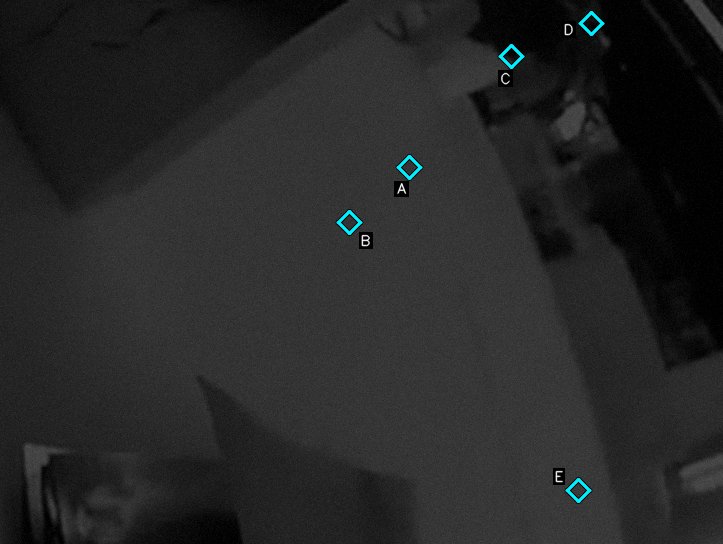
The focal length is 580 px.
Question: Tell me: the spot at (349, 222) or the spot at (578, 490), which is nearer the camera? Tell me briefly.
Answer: Closer: the spot at (349, 222)

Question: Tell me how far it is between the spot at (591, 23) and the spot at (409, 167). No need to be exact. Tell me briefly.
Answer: My estimate is 49 cm.

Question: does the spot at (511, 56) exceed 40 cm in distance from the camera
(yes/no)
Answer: yes

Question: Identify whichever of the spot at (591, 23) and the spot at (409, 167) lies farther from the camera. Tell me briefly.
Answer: The spot at (591, 23) is farther.

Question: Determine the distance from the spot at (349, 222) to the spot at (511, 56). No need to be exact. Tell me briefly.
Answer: 61 cm or so.

